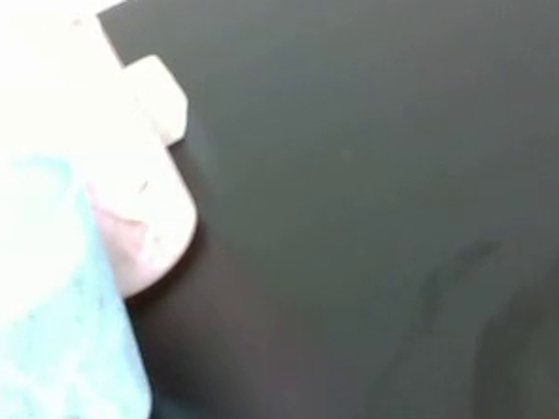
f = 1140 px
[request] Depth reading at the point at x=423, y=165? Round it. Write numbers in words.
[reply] thirty-eight centimetres
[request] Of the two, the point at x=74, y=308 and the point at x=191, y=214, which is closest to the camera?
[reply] the point at x=74, y=308
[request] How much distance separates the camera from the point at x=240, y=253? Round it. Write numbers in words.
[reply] thirty-nine centimetres
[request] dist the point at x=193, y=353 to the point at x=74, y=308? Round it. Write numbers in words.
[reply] seven centimetres
